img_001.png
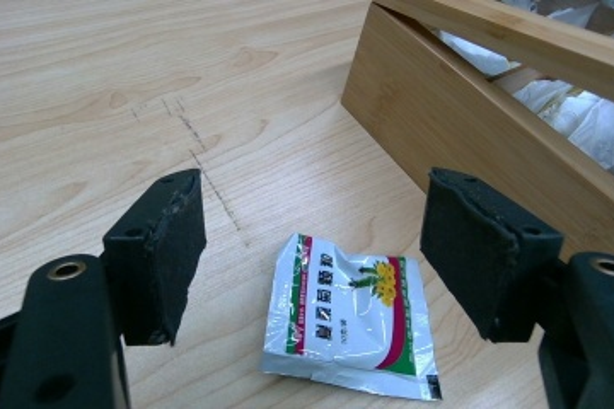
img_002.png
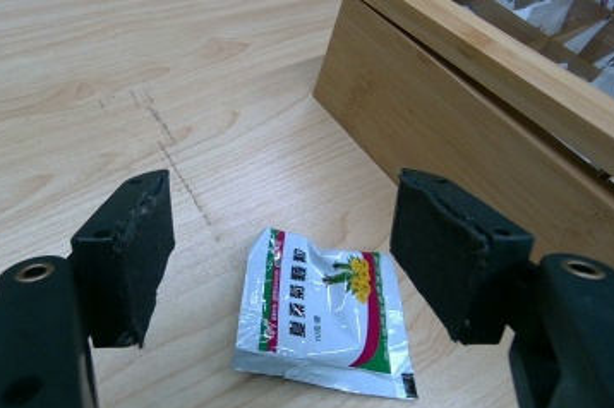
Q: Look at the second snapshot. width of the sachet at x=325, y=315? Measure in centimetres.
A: 7.8cm
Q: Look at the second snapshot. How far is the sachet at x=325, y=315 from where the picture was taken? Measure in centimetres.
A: 16.4cm
